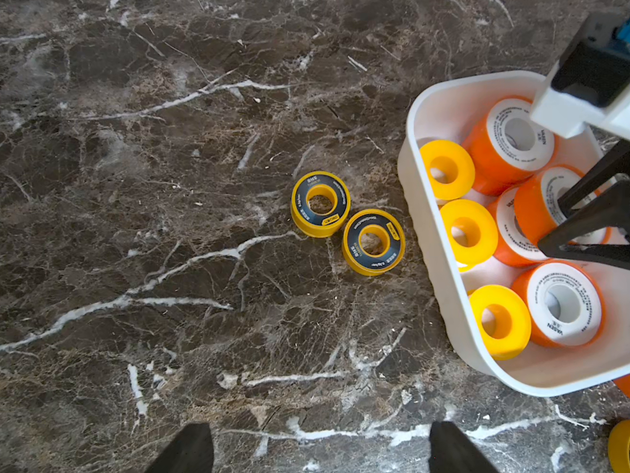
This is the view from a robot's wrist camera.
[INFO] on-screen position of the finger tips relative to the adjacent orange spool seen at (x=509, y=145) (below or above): below
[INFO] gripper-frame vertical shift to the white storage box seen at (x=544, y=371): 4 in down
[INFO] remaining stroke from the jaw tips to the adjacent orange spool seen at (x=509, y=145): 9 in
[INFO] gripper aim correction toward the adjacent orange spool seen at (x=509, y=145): 7 in right / 2 in up
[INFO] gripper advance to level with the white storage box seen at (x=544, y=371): 5 in
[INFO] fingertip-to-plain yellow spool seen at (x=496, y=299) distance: 9 in
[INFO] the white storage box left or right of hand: right
